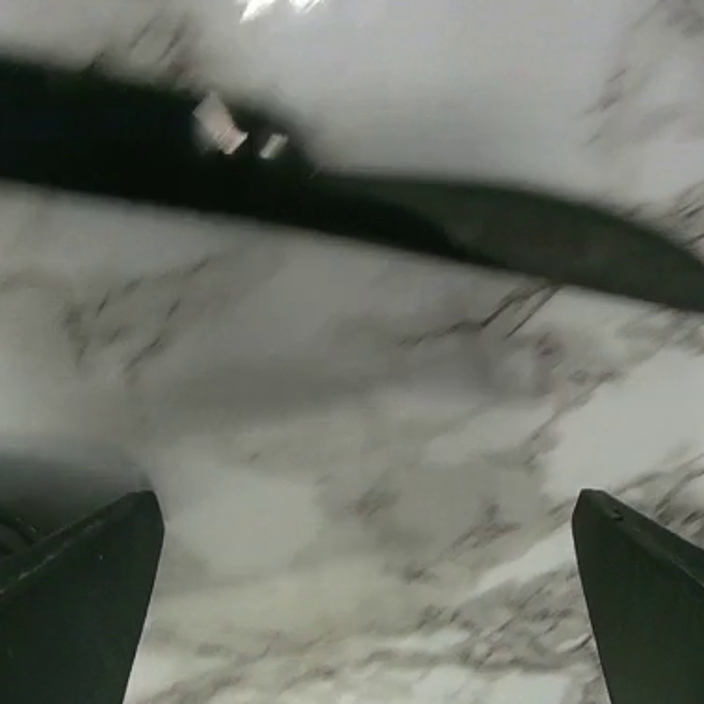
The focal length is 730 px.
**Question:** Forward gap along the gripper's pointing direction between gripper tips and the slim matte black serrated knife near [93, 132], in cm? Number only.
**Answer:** 2.2

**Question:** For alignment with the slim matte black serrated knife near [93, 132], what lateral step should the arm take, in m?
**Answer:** left by 0.039

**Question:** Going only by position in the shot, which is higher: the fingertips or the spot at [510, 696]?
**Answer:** the fingertips

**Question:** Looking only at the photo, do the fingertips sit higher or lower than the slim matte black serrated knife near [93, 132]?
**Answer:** lower

